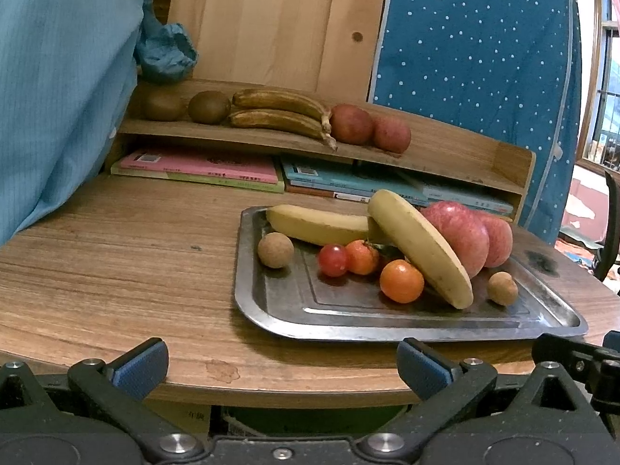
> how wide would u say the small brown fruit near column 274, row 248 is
The small brown fruit near column 274, row 248: about 0.027m.
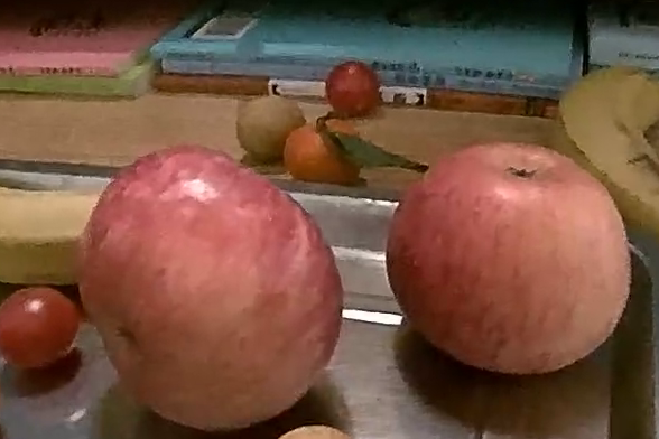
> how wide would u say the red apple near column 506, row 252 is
The red apple near column 506, row 252: about 0.064m.
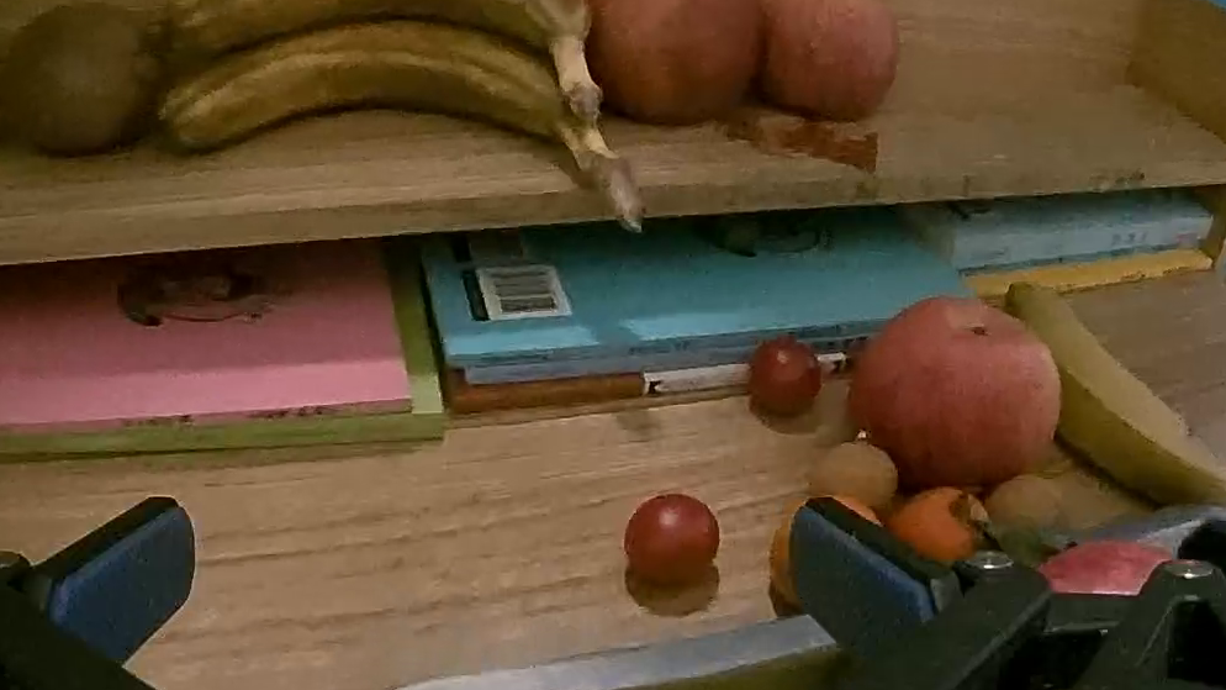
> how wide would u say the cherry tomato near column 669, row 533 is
The cherry tomato near column 669, row 533: about 0.025m.
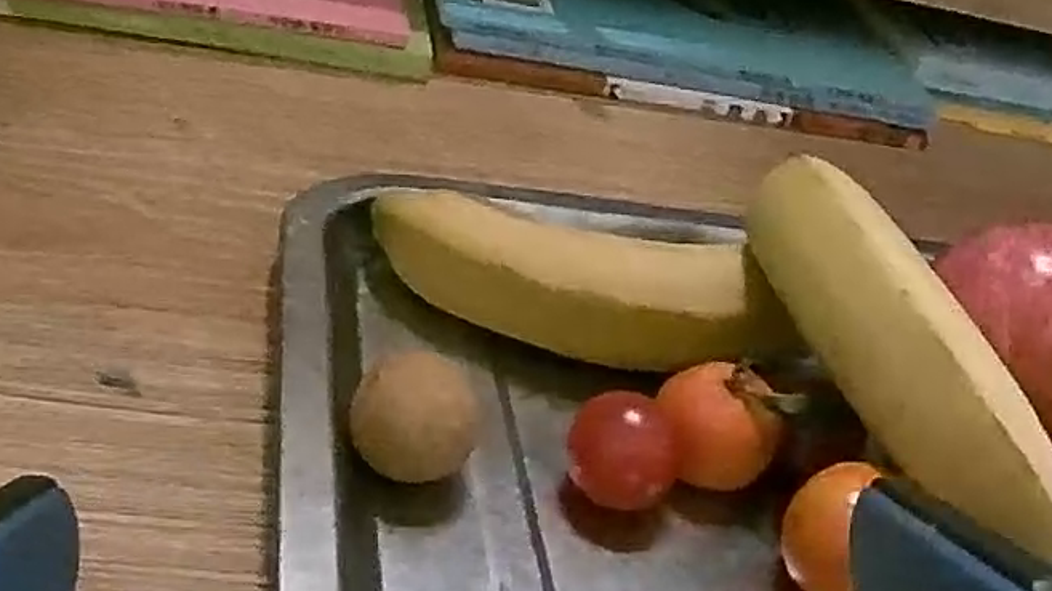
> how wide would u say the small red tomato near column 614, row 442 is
The small red tomato near column 614, row 442: about 0.022m.
